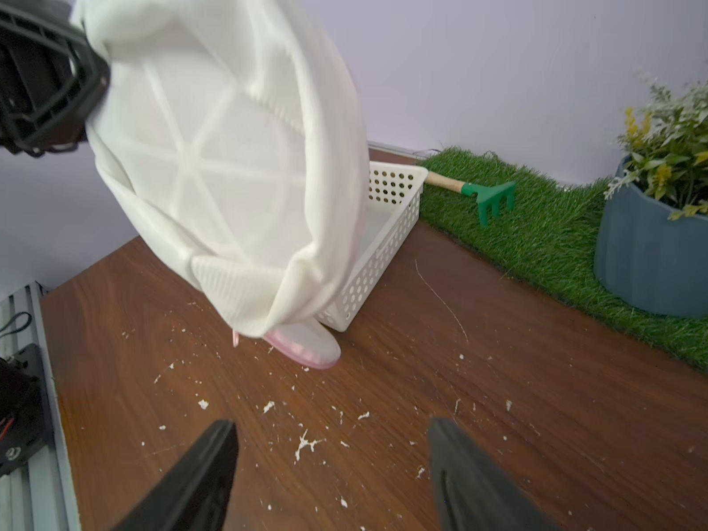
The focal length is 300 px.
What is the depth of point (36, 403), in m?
0.407
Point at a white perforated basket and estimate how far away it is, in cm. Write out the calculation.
Location: (395, 183)
Endpoints: (344, 330), (403, 165)
Apparent size = sqrt((403 - 344)^2 + (330 - 165)^2) = 175 px
Physical size ≈ 25.1 cm
Depth = focal length * physical size / apparent size = 300 * 25.1 / 175 = 43.0 cm
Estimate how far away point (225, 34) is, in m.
0.111
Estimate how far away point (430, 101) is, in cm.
56.1
